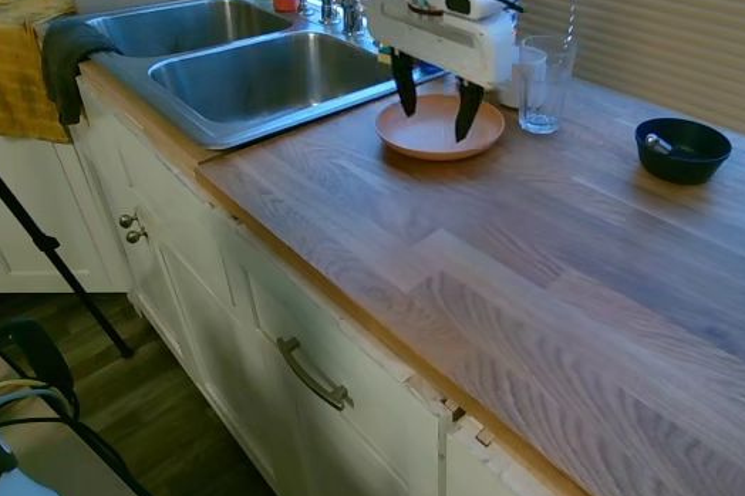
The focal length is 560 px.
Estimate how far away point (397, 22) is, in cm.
64.4
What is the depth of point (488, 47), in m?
0.561
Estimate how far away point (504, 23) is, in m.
0.568
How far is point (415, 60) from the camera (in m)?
0.692
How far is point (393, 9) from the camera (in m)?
0.643
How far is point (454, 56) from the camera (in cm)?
60.7
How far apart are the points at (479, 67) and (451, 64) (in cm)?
4.1
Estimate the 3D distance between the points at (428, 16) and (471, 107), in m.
0.117
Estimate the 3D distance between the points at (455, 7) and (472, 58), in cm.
5.9
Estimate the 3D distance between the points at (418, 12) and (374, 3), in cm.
8.7
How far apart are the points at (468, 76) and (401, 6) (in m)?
0.112
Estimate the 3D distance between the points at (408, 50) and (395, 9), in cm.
4.8
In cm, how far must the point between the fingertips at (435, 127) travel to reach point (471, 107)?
7.7
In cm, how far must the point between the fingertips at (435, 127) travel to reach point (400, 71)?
8.2
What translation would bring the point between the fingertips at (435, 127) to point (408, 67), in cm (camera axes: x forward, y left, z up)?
-2.6, 3.3, 7.1
